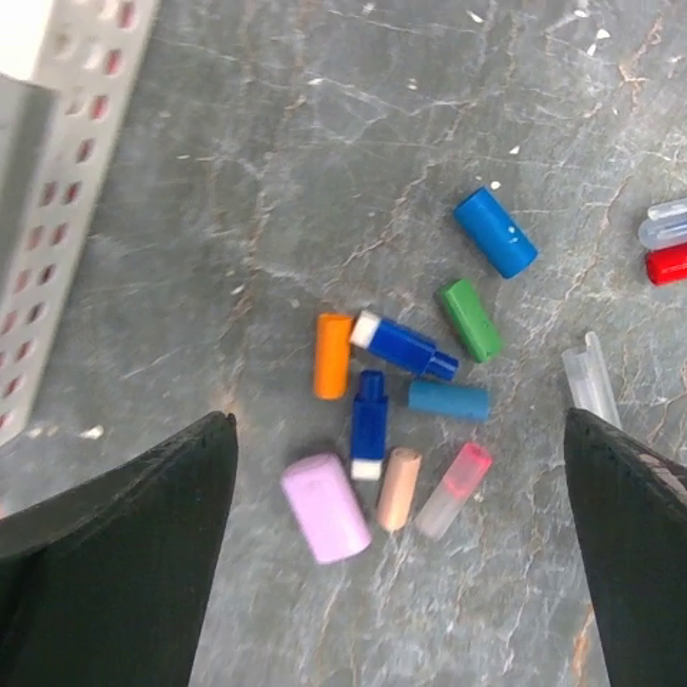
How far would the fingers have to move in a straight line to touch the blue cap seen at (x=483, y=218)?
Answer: roughly 3.6 in
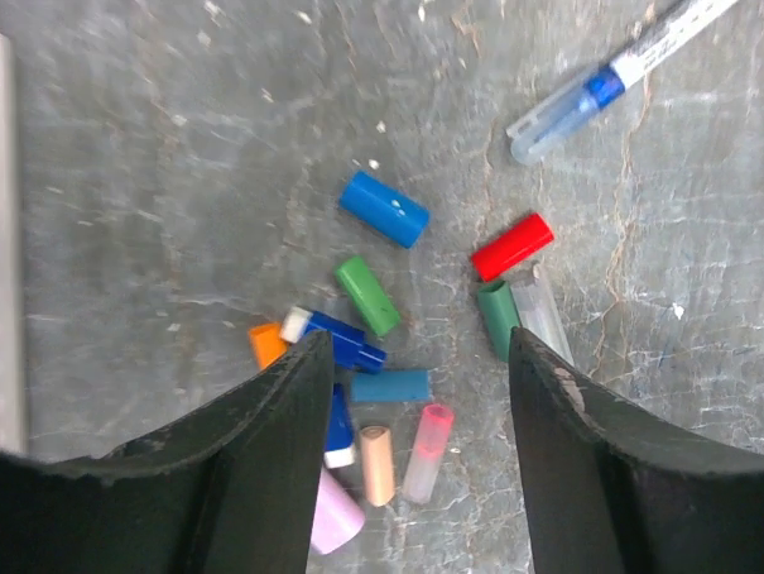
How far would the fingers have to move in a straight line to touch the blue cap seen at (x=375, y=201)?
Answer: roughly 2.5 in
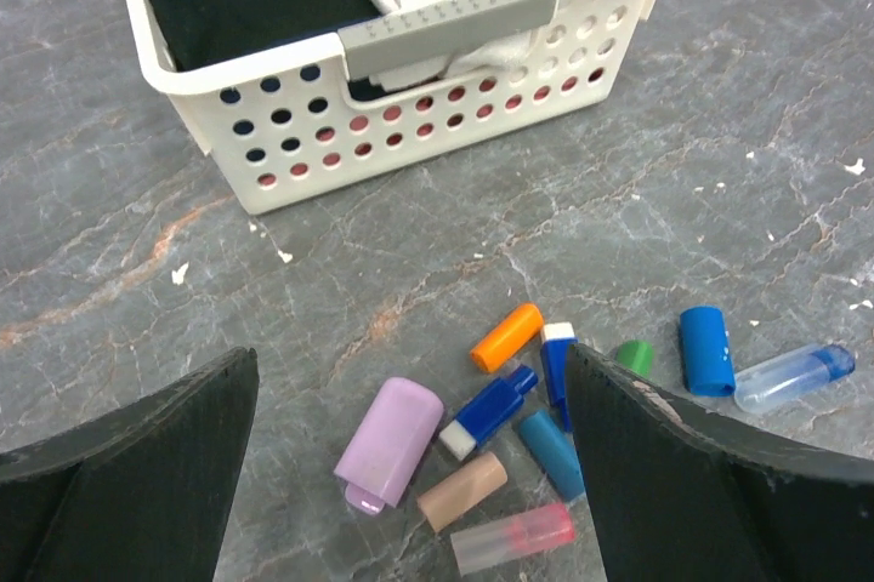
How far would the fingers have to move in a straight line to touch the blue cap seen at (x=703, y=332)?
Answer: roughly 4.6 in
